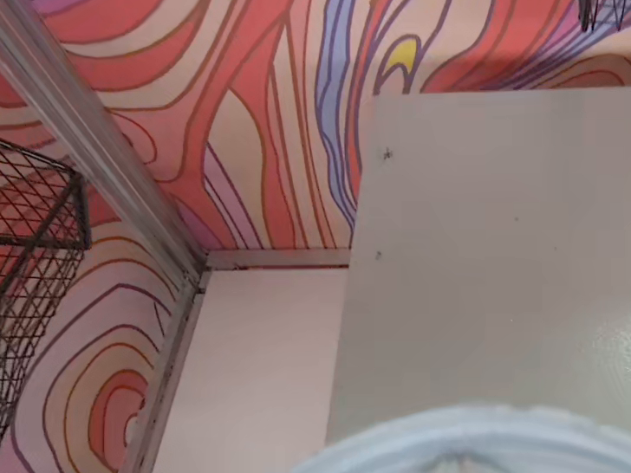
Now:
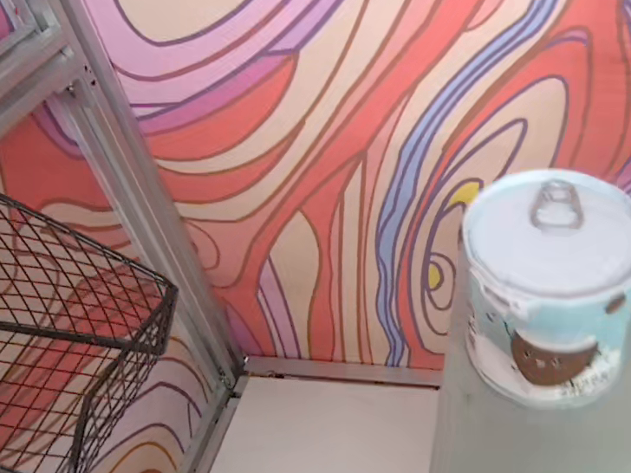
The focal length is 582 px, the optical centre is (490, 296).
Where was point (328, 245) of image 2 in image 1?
[267, 124]
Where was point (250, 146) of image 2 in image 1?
[161, 19]
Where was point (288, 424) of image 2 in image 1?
[256, 314]
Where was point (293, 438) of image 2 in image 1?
[262, 327]
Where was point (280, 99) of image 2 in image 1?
out of view
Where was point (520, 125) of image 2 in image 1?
out of view
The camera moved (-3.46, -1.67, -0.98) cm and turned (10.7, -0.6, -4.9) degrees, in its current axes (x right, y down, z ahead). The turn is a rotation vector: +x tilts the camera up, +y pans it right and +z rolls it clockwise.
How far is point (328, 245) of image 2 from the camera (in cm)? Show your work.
Match in image 1: (267, 124)
Lens distortion: small, but non-square pixels can throw off triangulation
Depth ≈ 60.5 cm
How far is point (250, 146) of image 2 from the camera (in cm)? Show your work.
Match in image 1: (161, 19)
Lens distortion: small, but non-square pixels can throw off triangulation
Depth ≈ 53.3 cm
